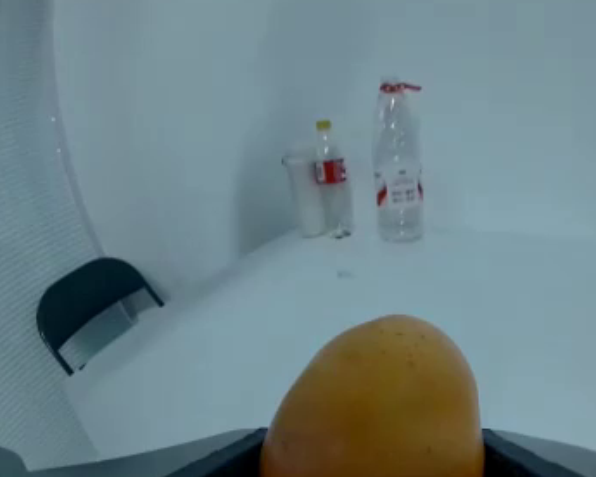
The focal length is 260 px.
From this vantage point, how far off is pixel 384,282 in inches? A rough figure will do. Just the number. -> 14
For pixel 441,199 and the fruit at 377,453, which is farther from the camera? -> pixel 441,199
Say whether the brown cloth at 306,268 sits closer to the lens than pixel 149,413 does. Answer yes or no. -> Not in the image.
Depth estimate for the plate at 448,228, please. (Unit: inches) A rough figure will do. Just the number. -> Plate not found.
